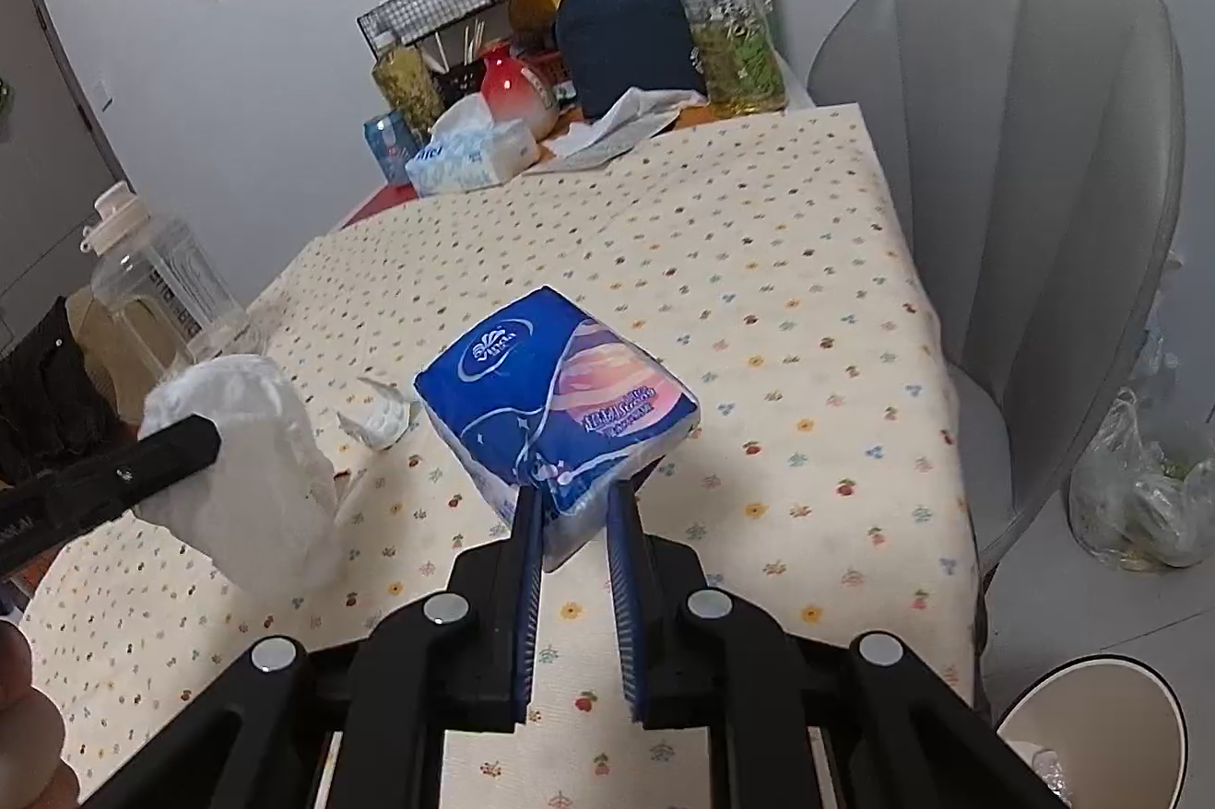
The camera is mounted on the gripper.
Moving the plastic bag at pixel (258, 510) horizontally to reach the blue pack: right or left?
Right
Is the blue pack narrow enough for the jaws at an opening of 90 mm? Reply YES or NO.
YES
